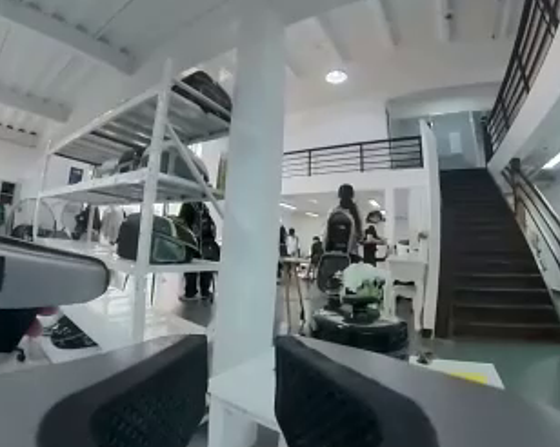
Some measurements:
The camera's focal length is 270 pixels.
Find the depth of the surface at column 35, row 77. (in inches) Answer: Roughly 89.8 in.
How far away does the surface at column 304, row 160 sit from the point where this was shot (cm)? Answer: Roughly 786.0 cm.
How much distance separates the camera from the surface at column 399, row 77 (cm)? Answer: Roughly 660.1 cm.
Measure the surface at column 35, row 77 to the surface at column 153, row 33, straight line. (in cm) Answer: Roughly 189.0 cm.
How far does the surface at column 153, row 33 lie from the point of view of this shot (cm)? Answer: Roughly 193.6 cm.
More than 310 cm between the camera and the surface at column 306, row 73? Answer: Yes.
